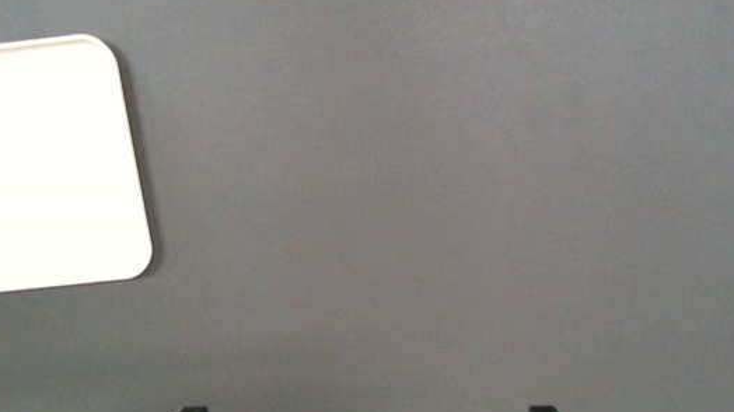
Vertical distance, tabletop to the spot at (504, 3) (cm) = 0
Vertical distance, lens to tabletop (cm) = 59
